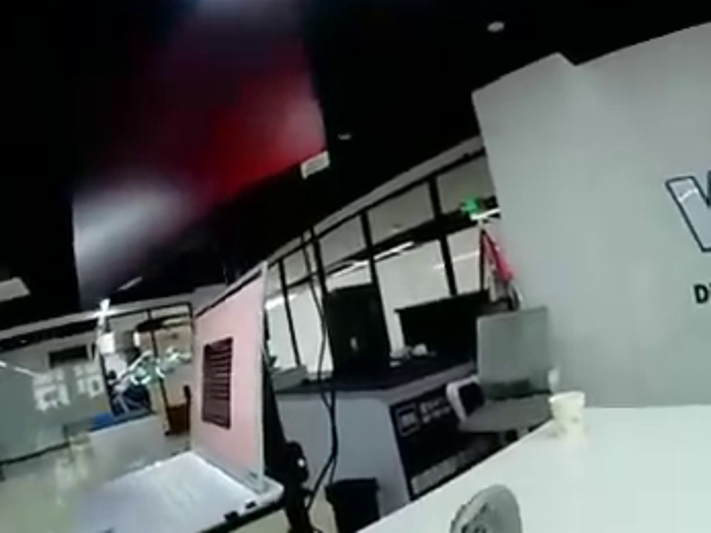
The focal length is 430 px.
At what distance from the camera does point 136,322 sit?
477.6 centimetres

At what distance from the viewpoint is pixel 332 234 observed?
5.056 meters

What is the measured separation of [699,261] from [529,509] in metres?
2.176

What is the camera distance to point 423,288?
4.129 metres

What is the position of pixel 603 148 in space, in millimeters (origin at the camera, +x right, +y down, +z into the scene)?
(1434, -789, 2250)

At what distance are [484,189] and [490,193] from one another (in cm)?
7.0

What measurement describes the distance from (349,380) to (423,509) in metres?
2.014

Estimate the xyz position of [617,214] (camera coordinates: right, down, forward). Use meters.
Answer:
(1.492, -0.374, 2.189)

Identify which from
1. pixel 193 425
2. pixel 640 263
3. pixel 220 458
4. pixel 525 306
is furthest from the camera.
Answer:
pixel 525 306

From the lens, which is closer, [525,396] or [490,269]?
[525,396]

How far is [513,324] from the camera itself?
226.9 cm

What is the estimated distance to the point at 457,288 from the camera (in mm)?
3806

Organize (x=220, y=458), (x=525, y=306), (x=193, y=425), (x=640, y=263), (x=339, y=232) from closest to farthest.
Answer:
(x=220, y=458) → (x=193, y=425) → (x=640, y=263) → (x=525, y=306) → (x=339, y=232)

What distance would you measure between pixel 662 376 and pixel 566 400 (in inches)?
72.97

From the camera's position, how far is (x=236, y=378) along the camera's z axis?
1.628 ft

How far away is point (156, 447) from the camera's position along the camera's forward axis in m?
3.042

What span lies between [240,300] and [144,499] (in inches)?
11.53

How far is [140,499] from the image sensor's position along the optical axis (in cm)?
46.0

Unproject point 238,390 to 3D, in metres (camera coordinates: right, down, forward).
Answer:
(-0.142, 0.140, 0.486)

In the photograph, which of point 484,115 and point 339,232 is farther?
point 339,232

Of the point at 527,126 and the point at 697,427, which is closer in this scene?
the point at 697,427

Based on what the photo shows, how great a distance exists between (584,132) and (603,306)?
1.094 m

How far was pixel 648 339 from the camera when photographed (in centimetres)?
203.7
